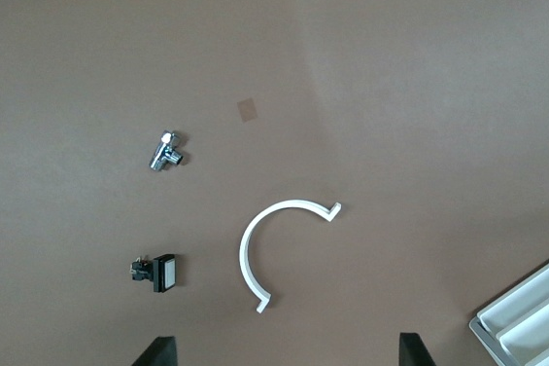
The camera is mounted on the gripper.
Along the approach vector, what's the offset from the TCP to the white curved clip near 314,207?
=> 15 inches
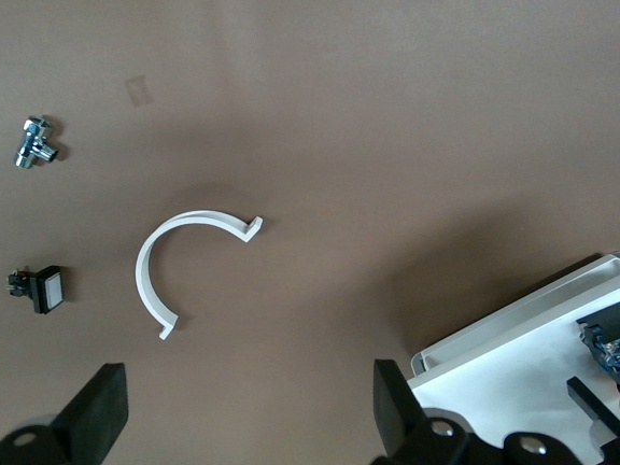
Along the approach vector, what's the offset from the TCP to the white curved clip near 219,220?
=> 12 inches
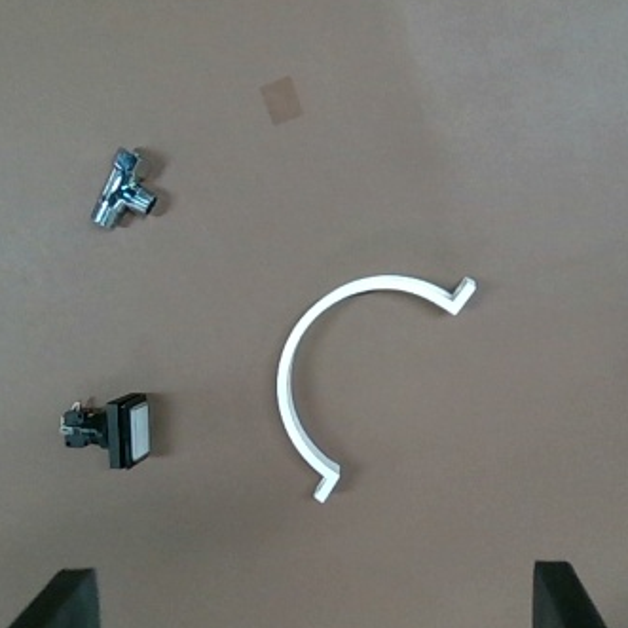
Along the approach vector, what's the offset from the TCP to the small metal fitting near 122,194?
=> 15 inches
